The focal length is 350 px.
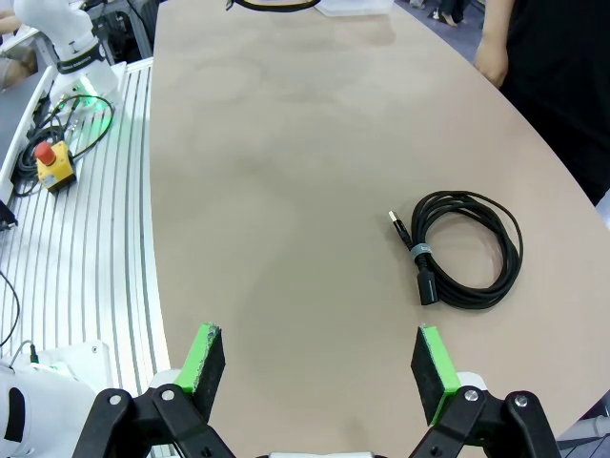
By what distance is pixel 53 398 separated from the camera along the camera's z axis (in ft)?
0.965

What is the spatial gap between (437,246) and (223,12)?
727 mm

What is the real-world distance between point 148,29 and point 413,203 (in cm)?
209.5

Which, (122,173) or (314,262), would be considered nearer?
(314,262)

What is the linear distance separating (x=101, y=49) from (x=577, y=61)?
108.2cm

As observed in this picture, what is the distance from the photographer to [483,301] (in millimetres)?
314

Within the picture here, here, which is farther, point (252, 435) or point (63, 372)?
point (63, 372)

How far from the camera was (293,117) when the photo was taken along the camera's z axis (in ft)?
1.534

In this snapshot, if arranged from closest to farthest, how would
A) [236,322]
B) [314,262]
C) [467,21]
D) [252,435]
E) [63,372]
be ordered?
[252,435] → [236,322] → [314,262] → [63,372] → [467,21]

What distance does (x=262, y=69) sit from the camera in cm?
54.0

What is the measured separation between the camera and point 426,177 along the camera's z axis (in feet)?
1.346

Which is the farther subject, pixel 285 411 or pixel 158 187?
pixel 158 187

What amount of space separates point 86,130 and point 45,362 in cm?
55.8

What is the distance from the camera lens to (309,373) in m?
0.294

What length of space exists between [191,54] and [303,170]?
387 millimetres

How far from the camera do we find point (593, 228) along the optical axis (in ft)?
1.222

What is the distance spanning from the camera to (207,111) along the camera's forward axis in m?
0.481

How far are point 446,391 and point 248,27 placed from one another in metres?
0.752

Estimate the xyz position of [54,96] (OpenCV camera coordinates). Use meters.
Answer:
(-0.662, -0.366, 0.678)

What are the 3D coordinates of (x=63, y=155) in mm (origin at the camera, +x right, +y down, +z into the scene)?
(-503, -168, 574)

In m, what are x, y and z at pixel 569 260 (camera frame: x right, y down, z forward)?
(0.333, 0.030, 0.347)

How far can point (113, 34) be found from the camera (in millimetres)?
1887

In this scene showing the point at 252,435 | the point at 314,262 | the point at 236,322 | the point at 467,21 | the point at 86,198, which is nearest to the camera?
the point at 252,435
